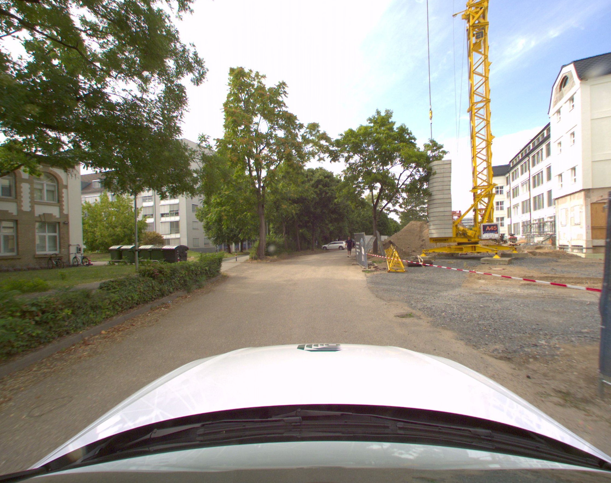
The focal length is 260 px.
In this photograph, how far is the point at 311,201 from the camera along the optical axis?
87.7ft

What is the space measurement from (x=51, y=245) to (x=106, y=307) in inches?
837

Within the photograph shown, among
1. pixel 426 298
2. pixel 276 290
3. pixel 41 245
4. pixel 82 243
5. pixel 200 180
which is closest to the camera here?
pixel 426 298

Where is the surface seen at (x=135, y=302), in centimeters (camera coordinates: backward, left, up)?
(-580, 362, -130)

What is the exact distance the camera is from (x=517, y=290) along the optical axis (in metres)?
7.96

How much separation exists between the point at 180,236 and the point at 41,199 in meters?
28.6

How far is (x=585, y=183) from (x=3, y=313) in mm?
39883

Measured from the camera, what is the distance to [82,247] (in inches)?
829

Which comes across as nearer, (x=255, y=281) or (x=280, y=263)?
(x=255, y=281)

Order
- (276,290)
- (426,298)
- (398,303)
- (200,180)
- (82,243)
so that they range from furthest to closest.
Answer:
(82,243) > (200,180) > (276,290) > (426,298) > (398,303)

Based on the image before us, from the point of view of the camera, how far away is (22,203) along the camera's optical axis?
18269 mm

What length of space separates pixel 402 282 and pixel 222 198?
1443 centimetres

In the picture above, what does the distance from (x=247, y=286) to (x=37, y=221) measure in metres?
19.4

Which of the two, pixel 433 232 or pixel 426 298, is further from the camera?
pixel 433 232

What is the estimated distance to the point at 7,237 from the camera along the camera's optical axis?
18123 millimetres

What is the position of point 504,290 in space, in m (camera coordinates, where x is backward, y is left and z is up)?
(-7.94, -6.22, -1.50)

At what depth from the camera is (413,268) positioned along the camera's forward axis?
14.5 m

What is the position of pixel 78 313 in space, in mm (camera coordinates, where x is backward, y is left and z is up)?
(-4448, 3686, -1161)

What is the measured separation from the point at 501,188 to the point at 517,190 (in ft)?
25.3

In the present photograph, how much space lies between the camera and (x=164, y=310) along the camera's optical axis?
236 inches

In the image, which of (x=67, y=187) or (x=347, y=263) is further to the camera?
(x=67, y=187)

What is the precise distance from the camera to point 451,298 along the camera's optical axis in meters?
7.00

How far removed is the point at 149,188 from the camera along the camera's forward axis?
6.77 metres
